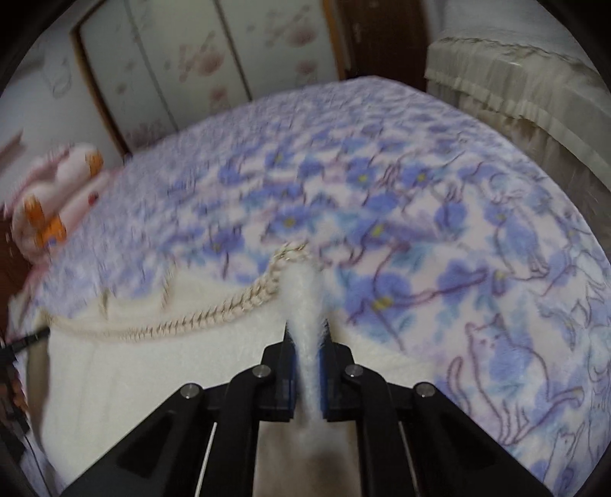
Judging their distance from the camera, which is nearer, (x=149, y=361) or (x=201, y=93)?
(x=149, y=361)

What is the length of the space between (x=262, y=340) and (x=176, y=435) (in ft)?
0.43

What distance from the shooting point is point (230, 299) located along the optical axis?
0.662 ft

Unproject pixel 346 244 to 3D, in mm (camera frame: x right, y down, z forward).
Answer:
(39, -18, 223)

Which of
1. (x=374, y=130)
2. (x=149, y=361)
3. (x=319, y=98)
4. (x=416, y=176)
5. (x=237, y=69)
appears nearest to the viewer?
(x=149, y=361)

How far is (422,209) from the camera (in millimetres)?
237

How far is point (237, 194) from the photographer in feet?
1.12

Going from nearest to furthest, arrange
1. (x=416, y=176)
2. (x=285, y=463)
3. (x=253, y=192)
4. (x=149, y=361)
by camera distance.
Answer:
(x=285, y=463)
(x=149, y=361)
(x=416, y=176)
(x=253, y=192)

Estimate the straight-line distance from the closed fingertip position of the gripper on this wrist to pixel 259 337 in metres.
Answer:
0.06

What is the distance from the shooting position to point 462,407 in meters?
0.11

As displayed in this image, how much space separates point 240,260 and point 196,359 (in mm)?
110

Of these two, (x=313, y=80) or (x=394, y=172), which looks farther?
(x=313, y=80)

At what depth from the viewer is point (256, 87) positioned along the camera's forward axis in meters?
1.39

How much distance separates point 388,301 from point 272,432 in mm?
133

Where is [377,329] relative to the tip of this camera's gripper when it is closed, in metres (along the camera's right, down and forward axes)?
(0.054, 0.014, 0.039)

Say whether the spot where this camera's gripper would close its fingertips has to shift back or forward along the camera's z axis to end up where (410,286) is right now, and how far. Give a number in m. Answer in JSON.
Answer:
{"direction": "forward", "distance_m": 0.050}

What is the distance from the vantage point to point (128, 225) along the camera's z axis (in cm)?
42.9

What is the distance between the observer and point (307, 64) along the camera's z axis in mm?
1264

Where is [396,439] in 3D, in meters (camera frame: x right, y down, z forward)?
(0.023, 0.044, 0.043)

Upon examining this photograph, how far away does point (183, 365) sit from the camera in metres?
0.17

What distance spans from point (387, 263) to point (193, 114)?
2.07 metres

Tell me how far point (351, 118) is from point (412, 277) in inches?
17.36

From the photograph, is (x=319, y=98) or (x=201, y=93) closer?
(x=319, y=98)

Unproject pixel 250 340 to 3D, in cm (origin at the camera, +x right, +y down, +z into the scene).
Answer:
(-4.4, 6.2, 17.6)

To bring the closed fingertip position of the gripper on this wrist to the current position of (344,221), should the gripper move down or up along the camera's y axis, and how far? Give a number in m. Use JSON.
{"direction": "up", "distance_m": 0.080}

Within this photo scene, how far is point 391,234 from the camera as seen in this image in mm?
212

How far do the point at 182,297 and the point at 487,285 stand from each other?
28.6 cm
